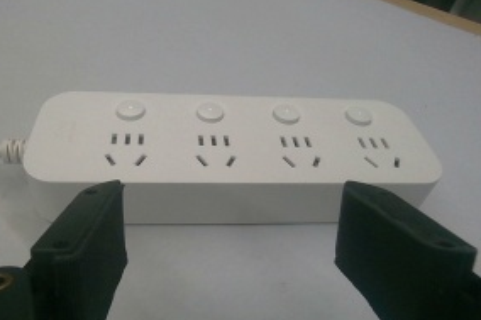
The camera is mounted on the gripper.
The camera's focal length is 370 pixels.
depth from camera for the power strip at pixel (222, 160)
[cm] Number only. 17.2
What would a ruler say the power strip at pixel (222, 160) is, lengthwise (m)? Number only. 0.199
